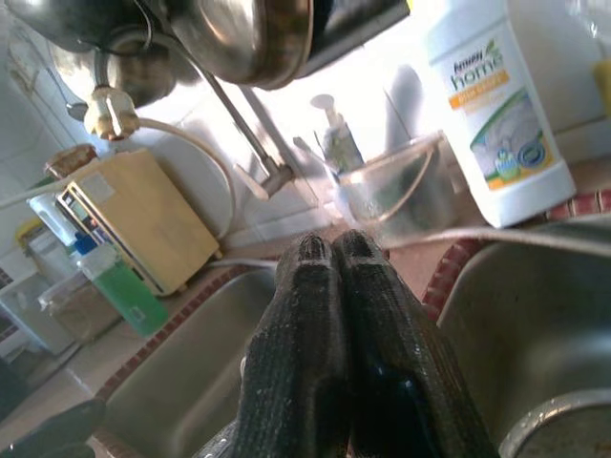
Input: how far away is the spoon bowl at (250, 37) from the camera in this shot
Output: I'd say 39.6 cm.
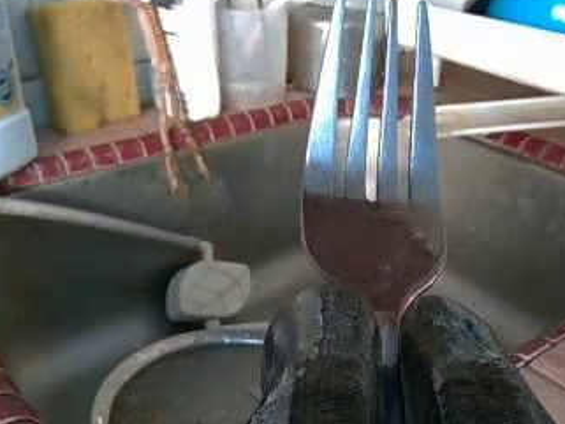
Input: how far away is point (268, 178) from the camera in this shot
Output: I'd say 60.6 cm.
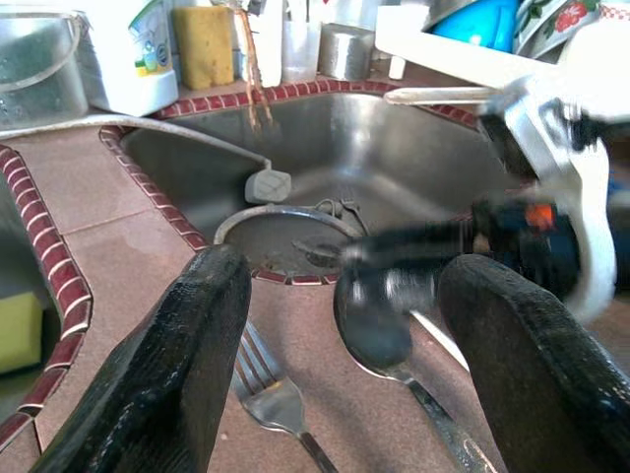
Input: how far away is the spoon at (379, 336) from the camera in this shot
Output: I'd say 19.7 cm.
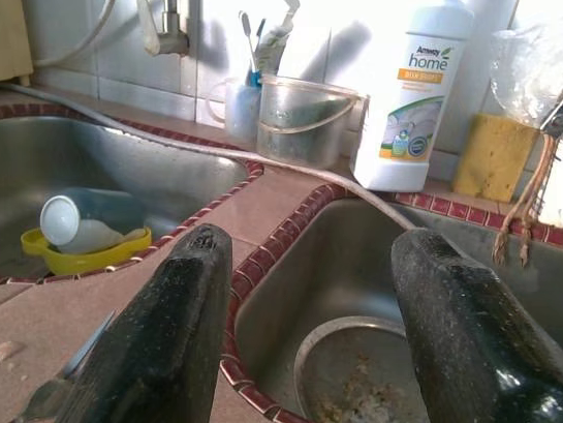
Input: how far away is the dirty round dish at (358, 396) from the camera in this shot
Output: I'd say 39.5 cm.
